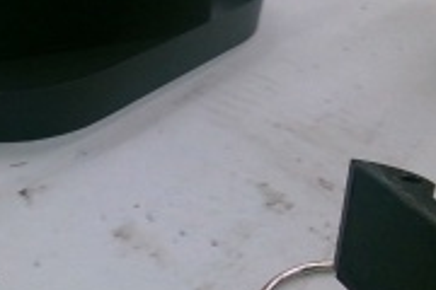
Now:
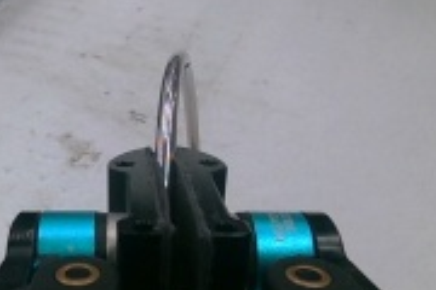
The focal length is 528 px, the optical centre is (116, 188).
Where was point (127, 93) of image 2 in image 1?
[316, 163]
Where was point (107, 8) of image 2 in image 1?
[299, 94]
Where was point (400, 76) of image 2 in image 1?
out of view
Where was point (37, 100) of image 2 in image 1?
[238, 150]
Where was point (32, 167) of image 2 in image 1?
[233, 201]
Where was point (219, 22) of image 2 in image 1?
[400, 127]
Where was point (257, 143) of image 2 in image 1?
out of view
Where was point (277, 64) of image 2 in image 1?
out of view
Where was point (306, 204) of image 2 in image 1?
out of view
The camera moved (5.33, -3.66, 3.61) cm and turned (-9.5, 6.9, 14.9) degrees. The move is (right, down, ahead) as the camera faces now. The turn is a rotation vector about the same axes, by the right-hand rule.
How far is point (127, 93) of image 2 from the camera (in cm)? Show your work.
In image 1: (316, 163)
Lens distortion: small
Without the rotation = (316, 163) rotated by (9.5, -6.9, -14.9) degrees = (227, 35)
Disparity in x = 227 - 127 = 100 px
Pixels from centre = 227 - 116 = 111 px
Depth = (focal length × move right - pixels from centre × move ahead) / disparity = (528 × 5.33 - 111 × 3.61) / 100 = (2814.24 - 400.71) / 100 = 2413.53 / 100 = 24.1 cm
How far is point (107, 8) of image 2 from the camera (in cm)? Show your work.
In image 1: (299, 94)
Lens distortion: small
Without the rotation = (299, 94) rotated by (9.5, -6.9, -14.9) degrees = (196, -32)
Disparity in x = 196 - 107 = 89 px
Pixels from centre = 196 - 116 = 80 px
Depth = (focal length × move right - pixels from centre × move ahead) / disparity = (528 × 5.33 - 80 × 3.61) / 89 = (2814.24 - 288.8) / 89 = 2525.44 / 89 = 28.4 cm
